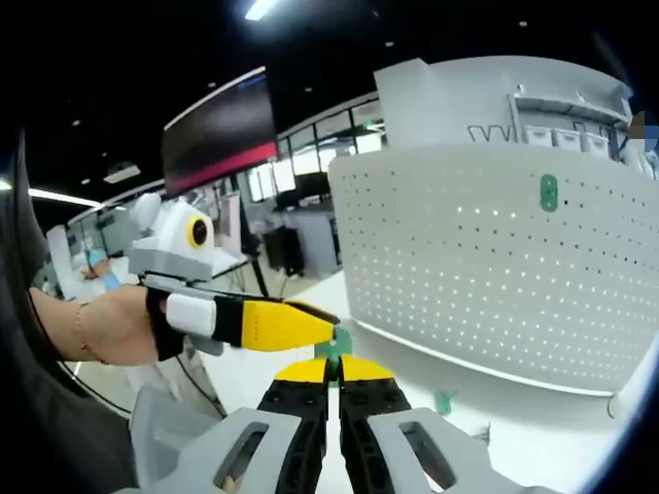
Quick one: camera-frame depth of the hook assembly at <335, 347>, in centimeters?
12.2 centimeters
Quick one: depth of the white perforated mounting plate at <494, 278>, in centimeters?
24.3 centimeters
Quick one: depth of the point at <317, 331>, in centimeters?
12.6 centimeters
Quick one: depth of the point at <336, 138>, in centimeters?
383.0 centimeters
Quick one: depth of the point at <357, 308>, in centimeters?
48.5 centimeters
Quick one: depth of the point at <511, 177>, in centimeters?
18.5 centimeters
